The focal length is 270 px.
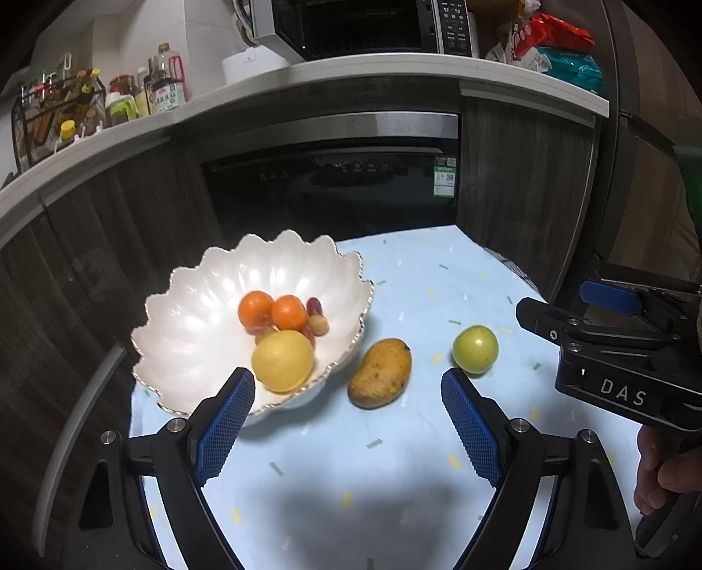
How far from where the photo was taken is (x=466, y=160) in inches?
17.07

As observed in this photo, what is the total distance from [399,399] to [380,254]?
25.1cm

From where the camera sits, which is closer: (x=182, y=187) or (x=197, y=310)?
(x=197, y=310)

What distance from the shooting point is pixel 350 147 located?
46.9 cm

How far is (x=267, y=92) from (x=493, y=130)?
0.44 m

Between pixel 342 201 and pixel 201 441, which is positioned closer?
pixel 201 441

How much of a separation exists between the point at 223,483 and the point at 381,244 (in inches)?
16.15

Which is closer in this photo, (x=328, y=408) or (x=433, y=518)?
(x=433, y=518)

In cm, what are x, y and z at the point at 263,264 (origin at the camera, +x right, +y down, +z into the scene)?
(-12.1, -5.0, 37.5)

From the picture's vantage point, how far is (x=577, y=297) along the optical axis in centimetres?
48.4

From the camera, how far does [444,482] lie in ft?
0.57

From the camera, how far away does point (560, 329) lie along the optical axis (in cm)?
9.8

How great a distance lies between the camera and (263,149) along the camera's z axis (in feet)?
1.62

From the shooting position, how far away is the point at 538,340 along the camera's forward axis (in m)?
0.26

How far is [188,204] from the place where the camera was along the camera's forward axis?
57.2 centimetres

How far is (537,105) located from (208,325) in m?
0.67

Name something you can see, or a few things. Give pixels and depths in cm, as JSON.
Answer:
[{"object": "mango", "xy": [380, 373], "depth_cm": 23.3}, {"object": "yellow lemon", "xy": [283, 361], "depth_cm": 22.4}, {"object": "green apple", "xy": [475, 349], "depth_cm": 22.9}, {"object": "white scalloped bowl", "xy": [184, 316], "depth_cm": 31.2}]

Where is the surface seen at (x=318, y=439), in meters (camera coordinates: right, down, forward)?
(-0.026, 0.125, 0.218)
